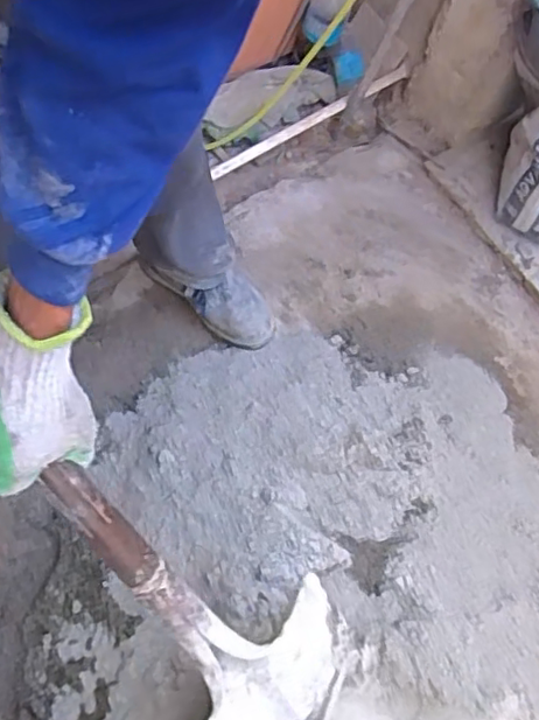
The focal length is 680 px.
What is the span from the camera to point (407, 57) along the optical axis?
1.32 meters

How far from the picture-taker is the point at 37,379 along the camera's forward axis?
0.44 metres

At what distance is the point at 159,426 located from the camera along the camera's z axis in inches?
40.90

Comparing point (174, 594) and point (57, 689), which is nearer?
point (174, 594)

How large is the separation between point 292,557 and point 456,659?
0.739 ft

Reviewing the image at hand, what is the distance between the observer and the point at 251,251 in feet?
4.04

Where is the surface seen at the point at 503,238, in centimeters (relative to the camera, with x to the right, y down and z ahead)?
(44.6, -23.7, 128.4)

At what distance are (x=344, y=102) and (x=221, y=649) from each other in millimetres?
1046

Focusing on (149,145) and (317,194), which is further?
(317,194)

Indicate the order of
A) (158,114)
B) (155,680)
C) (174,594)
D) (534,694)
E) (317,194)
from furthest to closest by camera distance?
(317,194)
(534,694)
(155,680)
(174,594)
(158,114)

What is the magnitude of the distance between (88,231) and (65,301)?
0.162ft

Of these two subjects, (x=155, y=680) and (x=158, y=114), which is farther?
(x=155, y=680)

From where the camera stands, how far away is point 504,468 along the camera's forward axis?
3.638 feet

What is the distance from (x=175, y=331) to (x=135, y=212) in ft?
2.45

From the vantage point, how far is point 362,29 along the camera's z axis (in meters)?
1.40

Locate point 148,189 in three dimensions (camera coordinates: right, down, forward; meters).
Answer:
(-0.074, -0.106, 0.409)

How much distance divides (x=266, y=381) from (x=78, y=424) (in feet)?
1.97

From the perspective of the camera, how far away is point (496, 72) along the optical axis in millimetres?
1137

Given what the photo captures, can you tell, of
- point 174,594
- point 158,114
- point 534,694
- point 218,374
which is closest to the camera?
point 158,114

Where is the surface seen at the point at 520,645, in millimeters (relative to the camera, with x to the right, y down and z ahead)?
(325, 364, 924)

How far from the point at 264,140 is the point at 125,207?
938mm

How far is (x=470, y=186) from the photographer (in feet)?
4.28

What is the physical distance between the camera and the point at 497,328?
122.9cm
